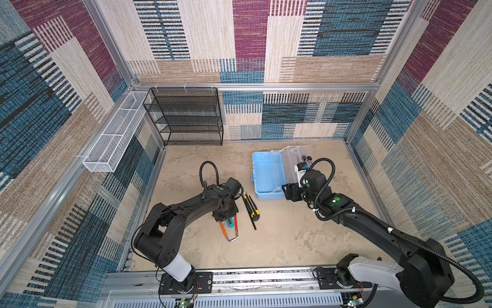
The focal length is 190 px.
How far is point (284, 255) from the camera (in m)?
0.810
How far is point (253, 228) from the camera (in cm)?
88.2
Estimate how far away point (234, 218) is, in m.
0.910
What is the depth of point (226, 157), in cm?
115.6
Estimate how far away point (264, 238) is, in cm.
85.6
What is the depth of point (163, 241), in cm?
45.1
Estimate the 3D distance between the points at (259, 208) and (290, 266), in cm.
27.7
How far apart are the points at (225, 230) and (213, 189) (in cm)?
30.9
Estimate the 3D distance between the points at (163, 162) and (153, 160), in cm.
7.2
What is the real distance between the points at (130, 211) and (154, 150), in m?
0.401
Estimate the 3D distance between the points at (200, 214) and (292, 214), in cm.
51.3
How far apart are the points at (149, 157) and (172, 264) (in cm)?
74.8
